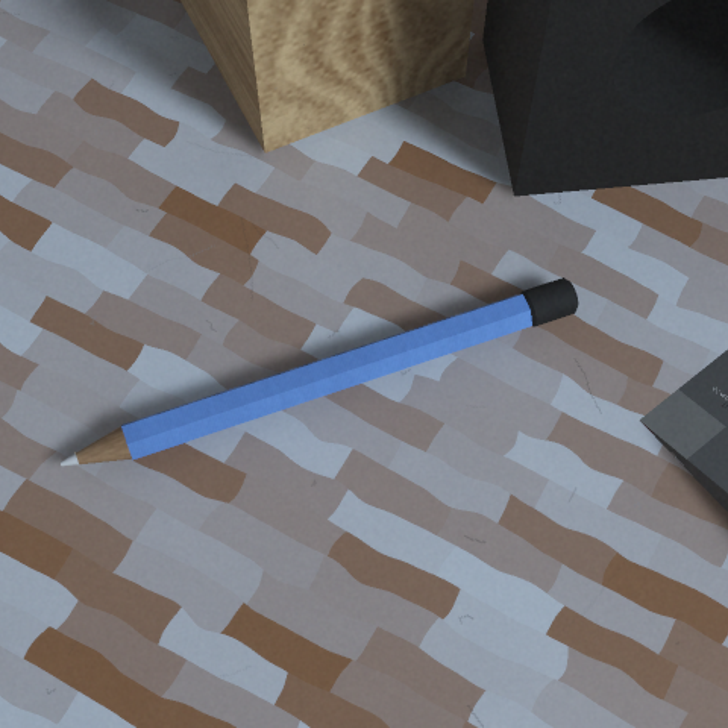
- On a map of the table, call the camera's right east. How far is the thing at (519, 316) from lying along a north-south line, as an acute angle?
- 70 degrees
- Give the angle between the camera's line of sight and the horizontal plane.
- 64 degrees
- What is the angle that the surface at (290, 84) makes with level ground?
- 90 degrees
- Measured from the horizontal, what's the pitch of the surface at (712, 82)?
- 19 degrees
